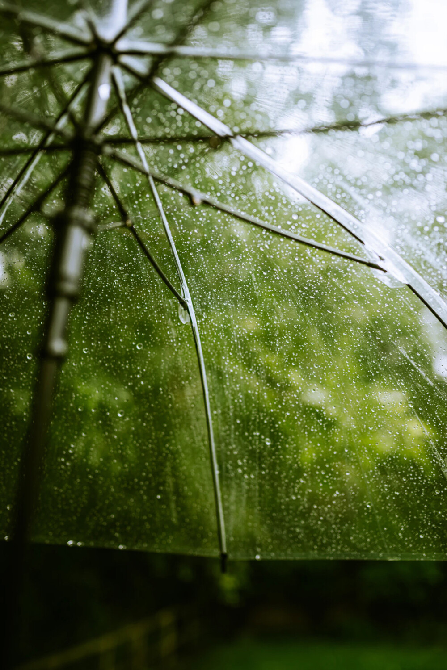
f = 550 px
Quick one: depth of the metal umbrella rib near (192, 316)?
Answer:
47.6 cm
Can I get the width of the metal umbrella rib near (192, 316)?
Answer:
0.3 cm
